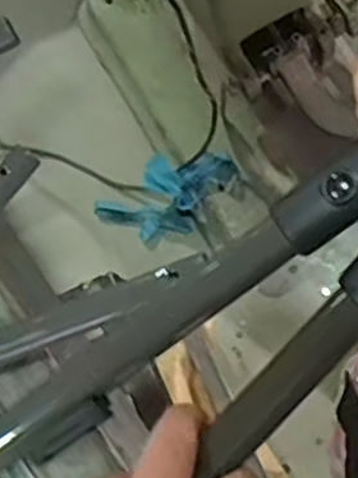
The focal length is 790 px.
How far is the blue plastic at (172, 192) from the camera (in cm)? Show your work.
Edge pixels: (139, 236), (232, 160)
Real size: about 19.7 cm
Size in the image = sqrt((232 - 139)^2 + (236 - 160)^2) = 120 px
Distance = focal length * real size / size in the image = 790 * 19.7 / 120 = 129.7 cm
